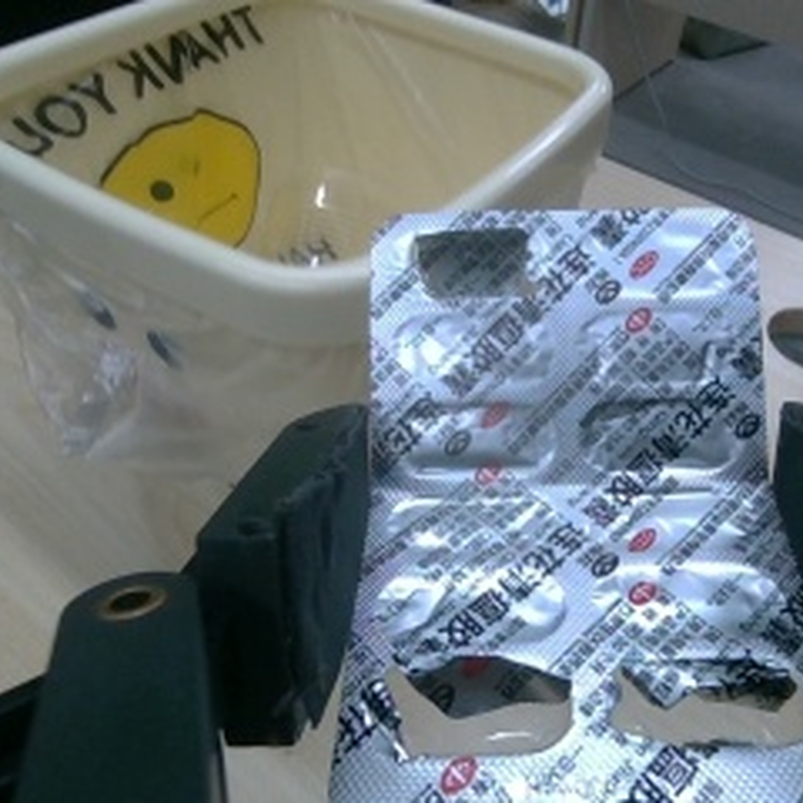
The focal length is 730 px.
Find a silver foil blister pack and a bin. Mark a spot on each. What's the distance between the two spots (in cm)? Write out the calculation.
Silver foil blister pack: at (567, 386), depth ≈ 8.8 cm
Bin: at (265, 309), depth ≈ 15.6 cm
Gap across the image ≈ 6.1 cm
Depth gap = 15.6 - 8.8 = 6.8 cm
Distance = √(gap across the image² + depth gap²) = √(6.1² + 6.8²) = 9.1 cm
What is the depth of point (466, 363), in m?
0.09
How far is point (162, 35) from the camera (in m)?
0.25
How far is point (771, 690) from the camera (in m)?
0.07
